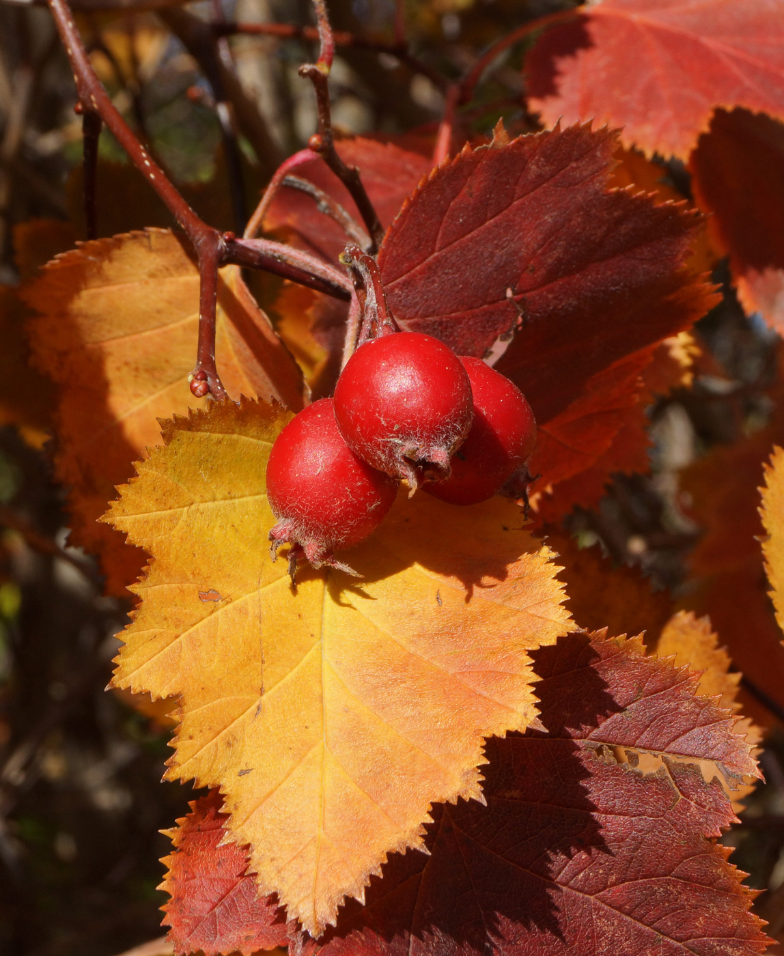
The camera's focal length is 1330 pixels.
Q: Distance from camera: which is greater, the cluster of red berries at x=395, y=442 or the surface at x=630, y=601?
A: The surface at x=630, y=601, I'd say.
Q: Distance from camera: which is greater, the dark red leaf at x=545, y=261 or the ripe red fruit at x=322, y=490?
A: The dark red leaf, I'd say.
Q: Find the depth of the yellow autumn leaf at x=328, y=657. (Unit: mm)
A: 153 mm.
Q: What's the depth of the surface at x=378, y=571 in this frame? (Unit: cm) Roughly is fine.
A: Roughly 16 cm.
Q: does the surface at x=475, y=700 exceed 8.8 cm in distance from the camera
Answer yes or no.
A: yes
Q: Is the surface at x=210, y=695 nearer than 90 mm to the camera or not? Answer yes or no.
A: no
